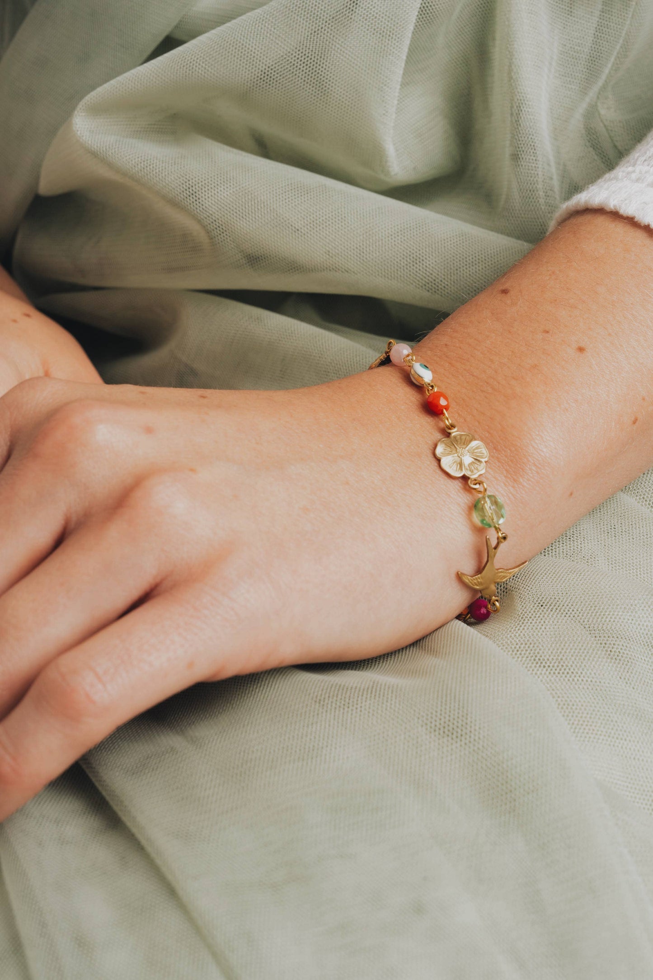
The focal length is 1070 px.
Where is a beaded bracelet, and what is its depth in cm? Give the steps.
Position in the image: (466, 465)
Edge pixels: (407, 344), (499, 607)
Apparent size = √((499 - 407)² + (607 - 344)²) = 279 px
Real size ≈ 5.9 cm
Depth = focal length · real size / apparent size = 1070 · 5.9 / 279 = 22.6 cm
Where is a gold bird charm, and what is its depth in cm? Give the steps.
Position in the image: (490, 574)
Edge pixels: (471, 588), (527, 562)
Apparent size = √((527 - 471)² + (588 - 562)²) = 62 px
Real size ≈ 1.3 cm
Depth = focal length · real size / apparent size = 1070 · 1.3 / 62 = 22.4 cm
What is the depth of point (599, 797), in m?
0.19
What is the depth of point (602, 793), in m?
0.19
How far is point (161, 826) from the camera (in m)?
0.19
